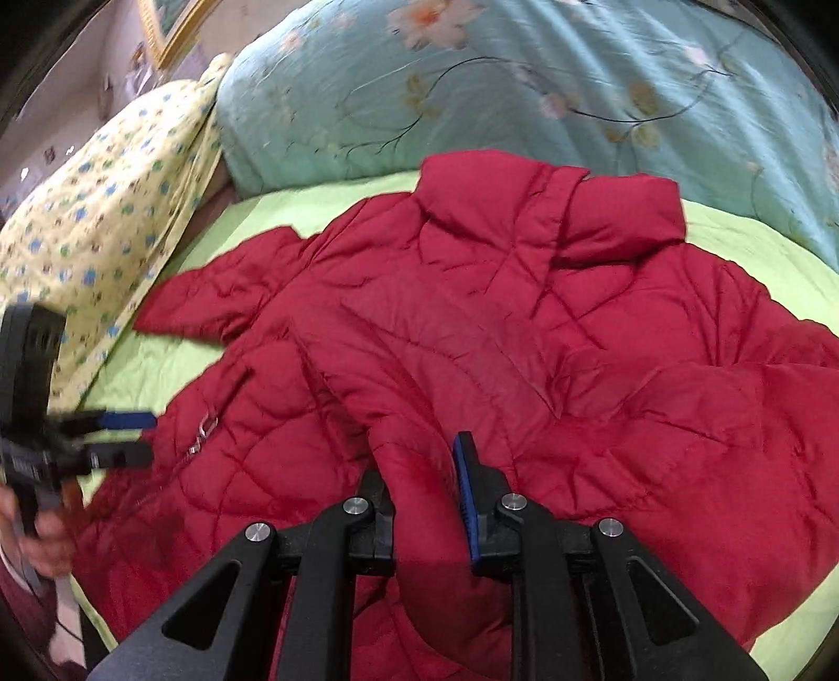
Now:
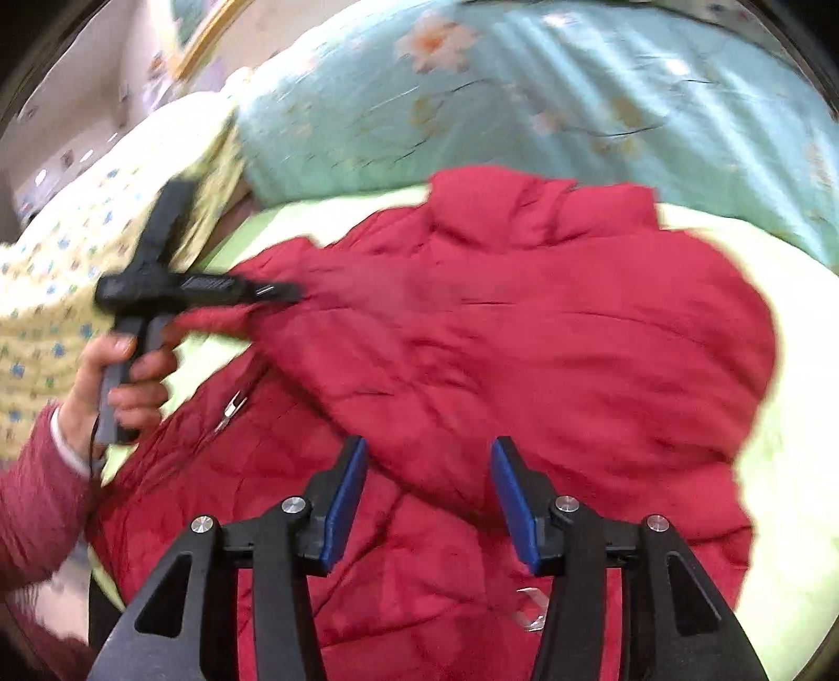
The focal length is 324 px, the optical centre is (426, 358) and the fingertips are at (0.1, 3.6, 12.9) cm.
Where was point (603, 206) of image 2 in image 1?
[621, 199]
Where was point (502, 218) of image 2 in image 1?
[506, 209]
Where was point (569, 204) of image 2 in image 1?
[582, 195]
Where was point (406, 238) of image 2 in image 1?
[395, 231]
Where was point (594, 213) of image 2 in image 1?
[612, 208]
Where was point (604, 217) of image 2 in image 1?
[623, 212]
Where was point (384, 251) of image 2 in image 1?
[370, 245]
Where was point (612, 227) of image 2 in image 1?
[633, 226]
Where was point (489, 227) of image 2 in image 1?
[491, 219]
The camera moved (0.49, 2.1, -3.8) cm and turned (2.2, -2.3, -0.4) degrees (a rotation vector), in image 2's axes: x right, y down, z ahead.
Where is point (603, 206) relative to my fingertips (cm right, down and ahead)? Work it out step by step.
Match in image 1: (621, 199)
Lens distortion: too large to triangulate
Depth ≈ 24.3 cm
Right of the camera ≈ 16.5 cm
Down from the camera ≈ -14.2 cm
From the fingertips = (right, down, depth) - fingertips = (16.5, -14.2, 24.3) - (0.1, 3.6, 12.9) = (16.4, -17.8, 11.4) cm
Between the fingers? no
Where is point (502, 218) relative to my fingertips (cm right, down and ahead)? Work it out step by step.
Match in image 1: (506, 209)
Lens distortion: noticeable, but triangulation still works here
With the camera's turn undone = (506, 209) rotated by (-2.2, 2.3, 0.4) degrees = (519, 223)
Disparity in x = 519 - 502 = 17 px
Pixels from centre = 519 - 426 = 93 px
Depth = (focal length · move right - pixels from centre · move ahead) / disparity = (324 · 0.49 - 93 · (-3.8)) / 17 = (158.76 - (-353.4)) / 17 = 512.16 / 17 = 30.1 cm
Right of the camera ≈ 7.7 cm
Down from the camera ≈ -14.3 cm
From the fingertips = (right, down, depth) - fingertips = (7.7, -14.3, 30.1) - (0.1, 3.6, 12.9) = (7.6, -17.9, 17.2) cm
Between the fingers? no
